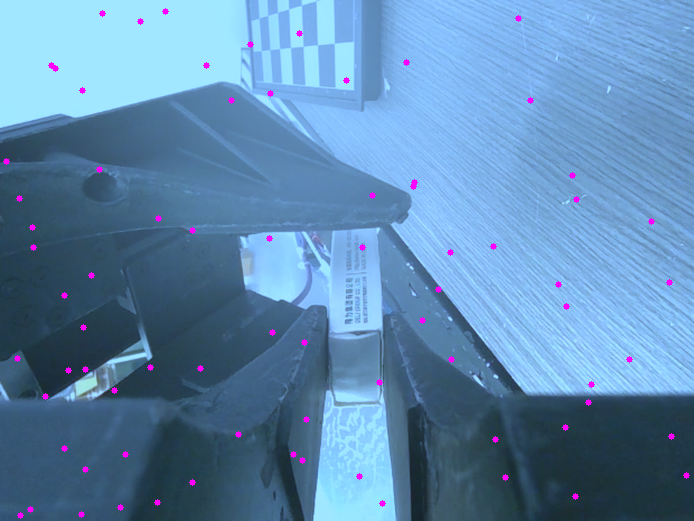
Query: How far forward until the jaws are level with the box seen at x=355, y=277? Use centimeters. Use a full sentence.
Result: To be level with the box seen at x=355, y=277, the gripper must still advance 0.6 cm.
